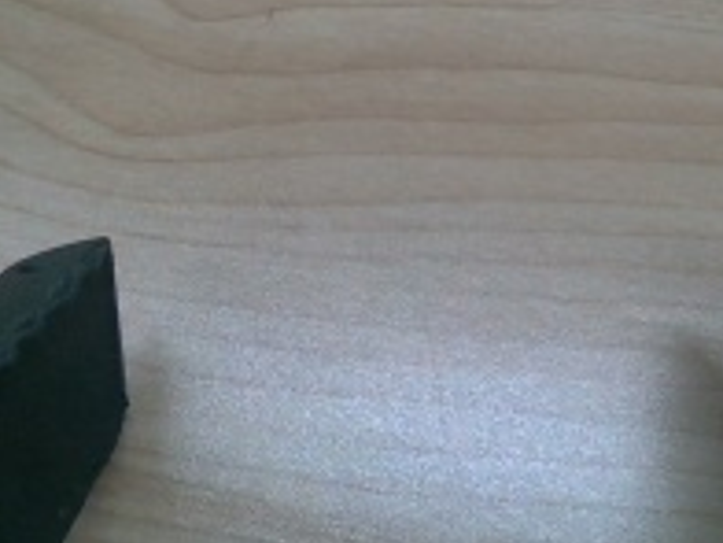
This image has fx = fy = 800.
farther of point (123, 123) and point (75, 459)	Point (123, 123).
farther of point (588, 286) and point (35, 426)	Point (588, 286).
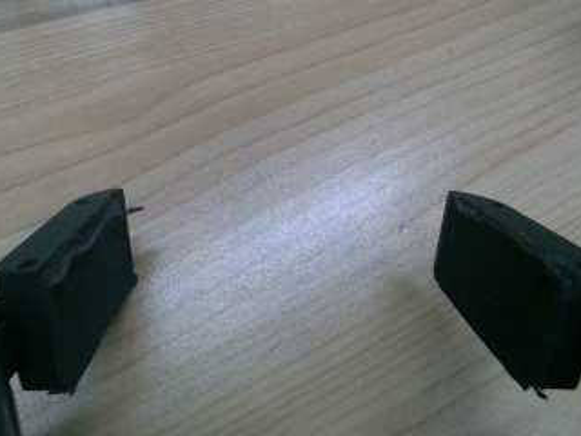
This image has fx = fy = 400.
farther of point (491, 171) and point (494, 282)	Point (491, 171).
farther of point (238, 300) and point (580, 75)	Point (580, 75).
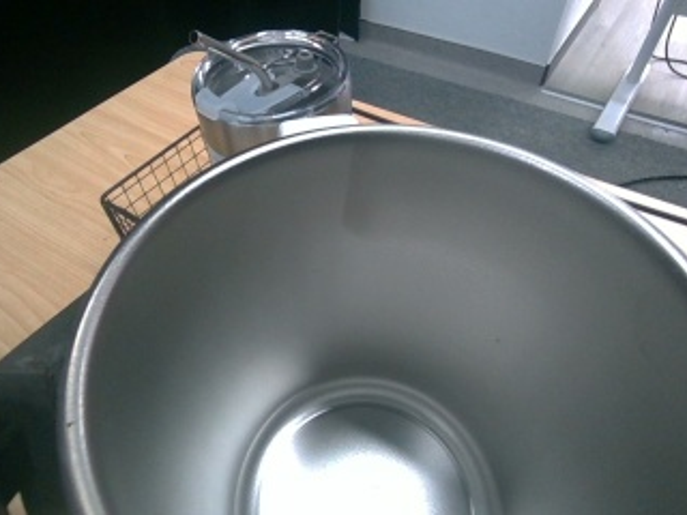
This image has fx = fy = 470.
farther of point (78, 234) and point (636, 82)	Point (636, 82).
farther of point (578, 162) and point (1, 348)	Point (578, 162).
